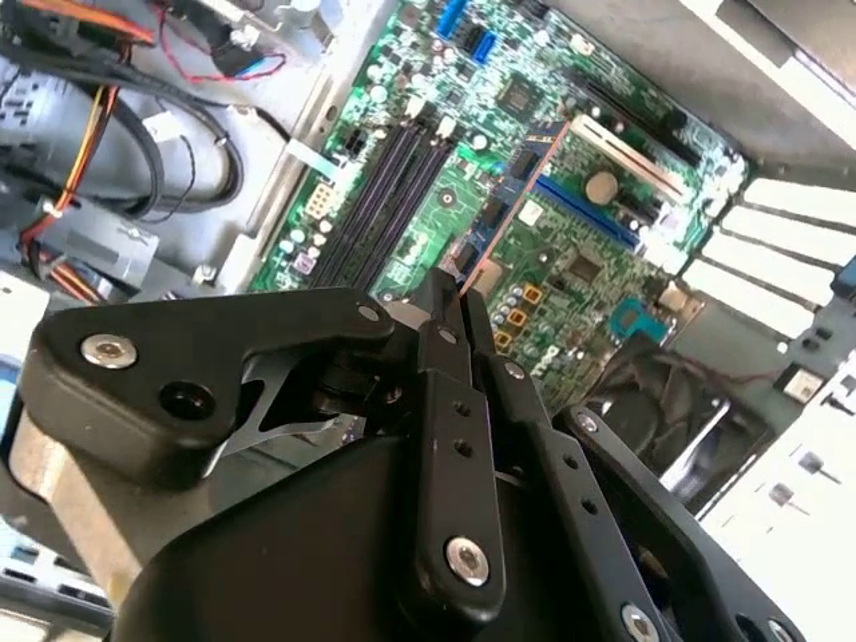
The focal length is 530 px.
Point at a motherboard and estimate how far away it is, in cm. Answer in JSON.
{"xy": [483, 100], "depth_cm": 31.3}
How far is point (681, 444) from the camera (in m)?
0.25
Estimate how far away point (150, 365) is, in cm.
6.9
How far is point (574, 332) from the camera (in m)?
0.37
